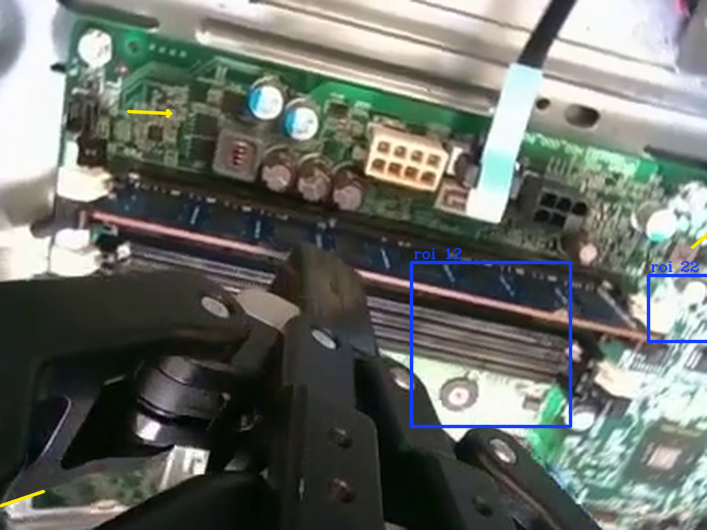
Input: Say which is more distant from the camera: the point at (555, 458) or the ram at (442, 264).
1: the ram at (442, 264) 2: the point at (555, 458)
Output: 2: the point at (555, 458)
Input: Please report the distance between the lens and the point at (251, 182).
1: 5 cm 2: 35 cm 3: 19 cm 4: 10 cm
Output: 3: 19 cm
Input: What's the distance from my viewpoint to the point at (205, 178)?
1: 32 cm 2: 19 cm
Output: 2: 19 cm
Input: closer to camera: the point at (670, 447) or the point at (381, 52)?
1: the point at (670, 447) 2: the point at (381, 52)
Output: 2: the point at (381, 52)
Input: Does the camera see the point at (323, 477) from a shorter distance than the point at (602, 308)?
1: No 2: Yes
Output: 2: Yes
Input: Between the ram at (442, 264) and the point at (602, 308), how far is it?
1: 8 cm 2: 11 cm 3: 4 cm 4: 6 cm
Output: 3: 4 cm
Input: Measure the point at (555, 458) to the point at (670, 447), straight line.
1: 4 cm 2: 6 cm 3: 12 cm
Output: 1: 4 cm
